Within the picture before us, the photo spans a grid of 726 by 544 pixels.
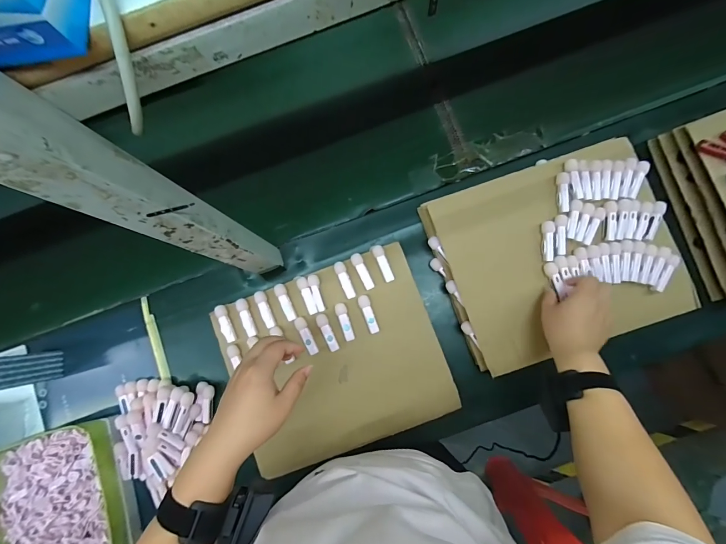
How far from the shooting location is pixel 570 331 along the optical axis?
0.455m

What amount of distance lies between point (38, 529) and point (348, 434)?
1.648 feet

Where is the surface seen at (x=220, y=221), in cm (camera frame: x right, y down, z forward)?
(-16.2, -5.7, 38.4)

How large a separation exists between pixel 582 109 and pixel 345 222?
48.0 centimetres

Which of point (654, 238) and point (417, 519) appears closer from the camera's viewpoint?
point (417, 519)

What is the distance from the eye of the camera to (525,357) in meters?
0.533

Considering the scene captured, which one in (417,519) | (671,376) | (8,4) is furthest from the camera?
(671,376)

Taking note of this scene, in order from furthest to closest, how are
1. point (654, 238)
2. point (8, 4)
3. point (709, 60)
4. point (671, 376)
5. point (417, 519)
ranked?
point (671, 376) > point (709, 60) > point (654, 238) > point (417, 519) > point (8, 4)

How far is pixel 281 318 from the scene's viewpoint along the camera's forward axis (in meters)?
0.574

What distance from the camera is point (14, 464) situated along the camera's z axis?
0.563 meters

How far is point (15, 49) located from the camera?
0.166 m

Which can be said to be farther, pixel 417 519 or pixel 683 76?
pixel 683 76

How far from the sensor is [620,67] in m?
0.601

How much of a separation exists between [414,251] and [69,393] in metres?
0.678

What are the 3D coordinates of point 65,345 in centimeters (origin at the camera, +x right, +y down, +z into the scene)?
(-55.6, 13.8, 63.2)

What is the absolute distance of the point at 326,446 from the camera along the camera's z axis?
0.569 m

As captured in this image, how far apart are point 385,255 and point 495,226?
189 millimetres

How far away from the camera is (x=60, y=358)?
61.0 centimetres

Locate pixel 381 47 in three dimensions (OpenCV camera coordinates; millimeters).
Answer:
(41, -490, 739)

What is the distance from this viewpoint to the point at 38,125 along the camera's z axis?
18.1 centimetres

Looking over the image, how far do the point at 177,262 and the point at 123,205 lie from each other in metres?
0.585

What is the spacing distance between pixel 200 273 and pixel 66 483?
385 millimetres

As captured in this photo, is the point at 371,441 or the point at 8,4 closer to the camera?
the point at 8,4
